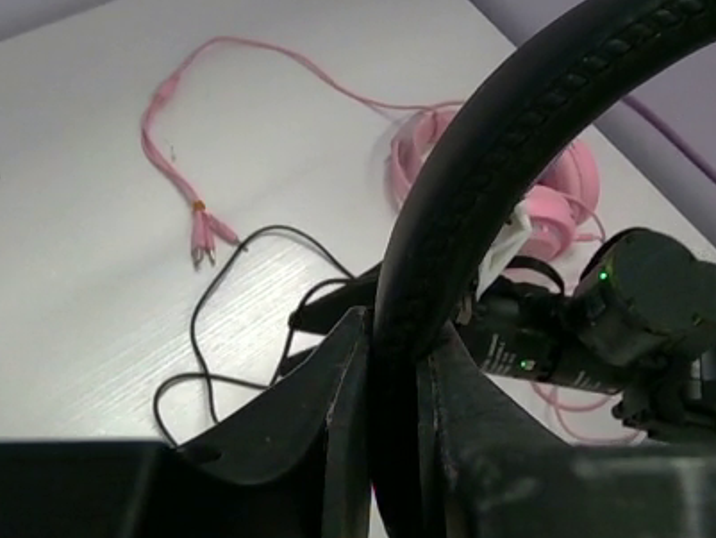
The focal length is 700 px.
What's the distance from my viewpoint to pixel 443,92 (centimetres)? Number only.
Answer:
81.0
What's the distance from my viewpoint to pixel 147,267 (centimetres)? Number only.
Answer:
63.0
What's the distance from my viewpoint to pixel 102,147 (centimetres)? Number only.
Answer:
66.9
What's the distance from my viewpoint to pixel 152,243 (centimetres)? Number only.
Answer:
64.0
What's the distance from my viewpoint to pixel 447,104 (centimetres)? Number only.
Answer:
77.3
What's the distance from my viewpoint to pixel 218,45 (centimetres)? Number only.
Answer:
75.5
